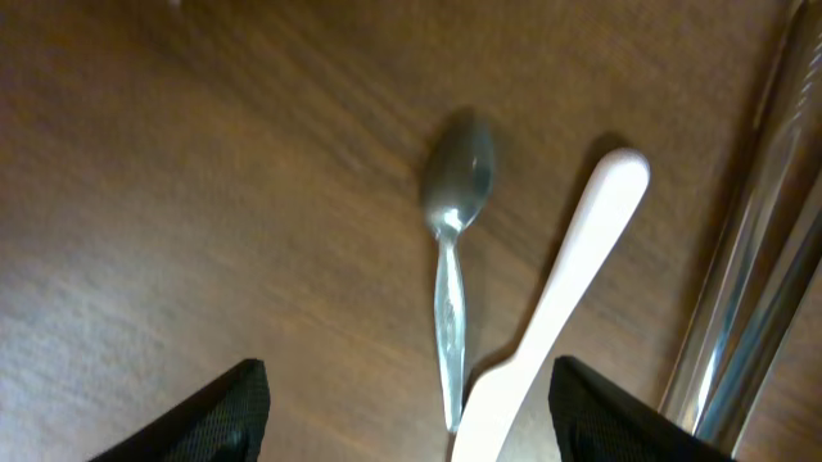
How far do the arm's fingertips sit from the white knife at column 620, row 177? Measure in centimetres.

~12.1 centimetres.

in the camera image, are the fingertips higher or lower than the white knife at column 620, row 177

Lower.

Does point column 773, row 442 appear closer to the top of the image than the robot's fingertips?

No.

